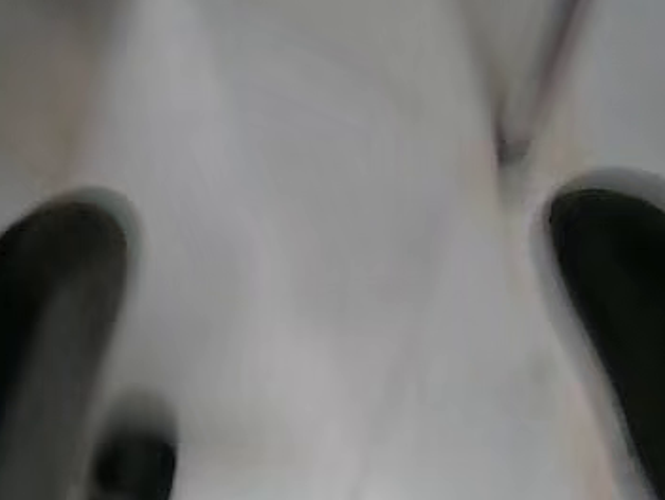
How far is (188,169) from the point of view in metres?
0.631

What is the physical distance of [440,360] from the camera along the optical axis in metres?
0.669

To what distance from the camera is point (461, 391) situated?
2.207 feet

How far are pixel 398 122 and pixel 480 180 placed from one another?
0.279ft

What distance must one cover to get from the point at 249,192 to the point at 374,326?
0.508 ft

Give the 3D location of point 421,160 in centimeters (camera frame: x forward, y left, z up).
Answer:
(65.7, -7.4, 7.6)

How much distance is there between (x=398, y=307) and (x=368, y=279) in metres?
0.035

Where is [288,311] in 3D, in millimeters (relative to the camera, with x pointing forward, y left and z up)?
(648, 38, -51)

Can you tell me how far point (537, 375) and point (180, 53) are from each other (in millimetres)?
407

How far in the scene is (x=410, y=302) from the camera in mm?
662

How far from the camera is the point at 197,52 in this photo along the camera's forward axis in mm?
629

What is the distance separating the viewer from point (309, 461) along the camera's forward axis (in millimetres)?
657

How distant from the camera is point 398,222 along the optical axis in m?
0.657

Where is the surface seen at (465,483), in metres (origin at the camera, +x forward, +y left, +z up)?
(0.678, -0.111, -0.199)

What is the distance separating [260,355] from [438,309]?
155 millimetres

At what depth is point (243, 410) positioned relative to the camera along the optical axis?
64.6cm

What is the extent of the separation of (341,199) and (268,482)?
24.6 centimetres

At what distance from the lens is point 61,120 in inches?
24.51
